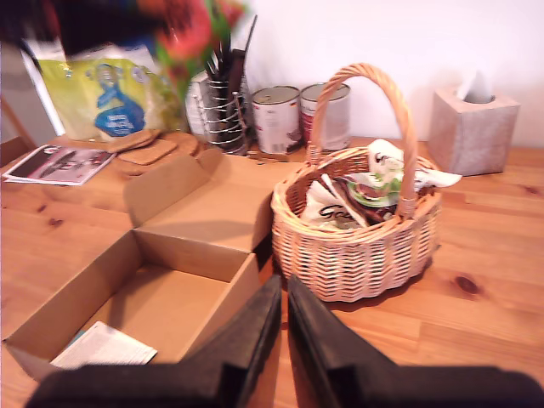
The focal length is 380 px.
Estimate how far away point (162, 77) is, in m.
0.841
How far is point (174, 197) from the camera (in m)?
0.601
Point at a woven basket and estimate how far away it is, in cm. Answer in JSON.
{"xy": [348, 265], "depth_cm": 43.1}
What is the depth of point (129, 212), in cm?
54.4
